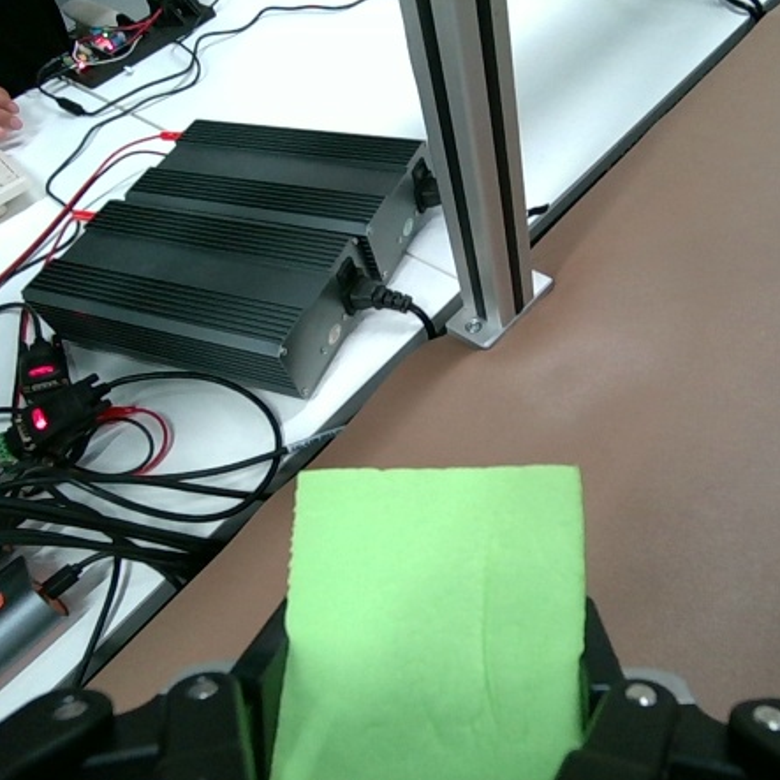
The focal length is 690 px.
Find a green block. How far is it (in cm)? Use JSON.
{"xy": [439, 590], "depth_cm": 13.3}
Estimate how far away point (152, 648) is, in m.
0.40
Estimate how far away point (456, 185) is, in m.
0.40
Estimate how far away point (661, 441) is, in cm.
42.9
